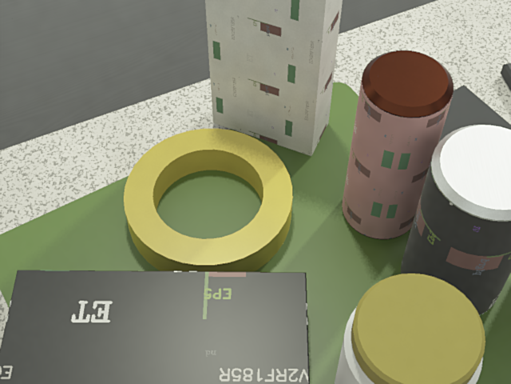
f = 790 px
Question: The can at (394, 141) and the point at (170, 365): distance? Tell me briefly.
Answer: About 183 mm apart.

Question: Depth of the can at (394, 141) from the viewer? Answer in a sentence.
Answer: Its depth is about 459 mm.

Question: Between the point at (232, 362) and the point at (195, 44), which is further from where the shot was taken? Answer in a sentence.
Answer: The point at (195, 44) sits farther back.

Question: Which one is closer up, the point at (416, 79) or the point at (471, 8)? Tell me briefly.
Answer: Going with the point at (416, 79).

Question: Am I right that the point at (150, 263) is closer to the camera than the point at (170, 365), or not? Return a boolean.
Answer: false

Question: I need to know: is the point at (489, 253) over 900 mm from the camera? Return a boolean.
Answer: false

